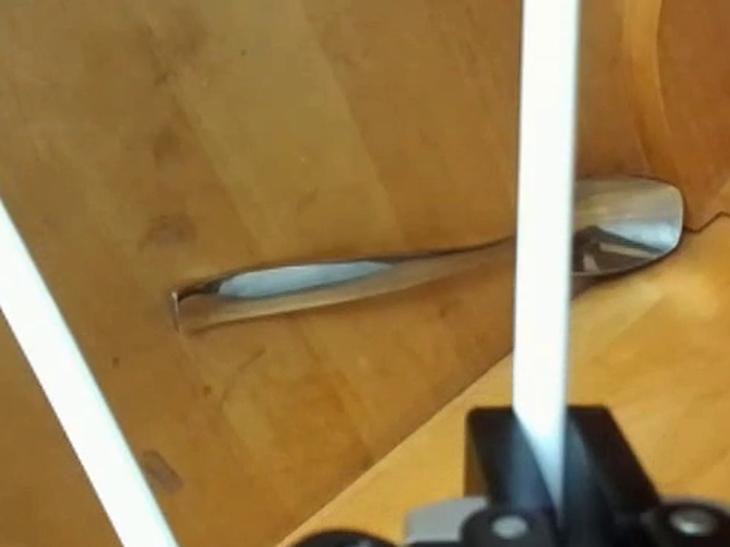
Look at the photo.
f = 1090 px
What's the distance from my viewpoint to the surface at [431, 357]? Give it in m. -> 0.408
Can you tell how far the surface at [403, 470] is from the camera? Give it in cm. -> 40.1
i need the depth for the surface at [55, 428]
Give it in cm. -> 33.6
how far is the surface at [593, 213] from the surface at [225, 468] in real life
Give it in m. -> 0.167
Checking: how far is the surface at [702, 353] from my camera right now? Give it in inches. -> 15.3
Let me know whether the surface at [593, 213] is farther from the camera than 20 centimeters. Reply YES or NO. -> YES.
